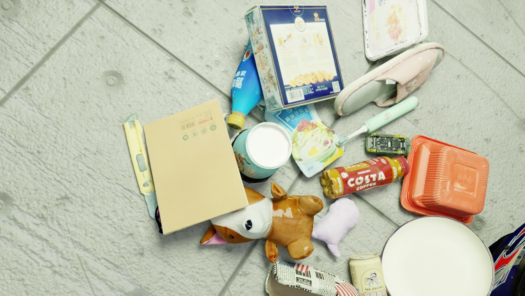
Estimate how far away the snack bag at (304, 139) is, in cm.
73.9
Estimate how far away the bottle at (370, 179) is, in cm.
74.0
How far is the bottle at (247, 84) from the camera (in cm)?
71.0
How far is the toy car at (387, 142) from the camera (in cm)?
77.2
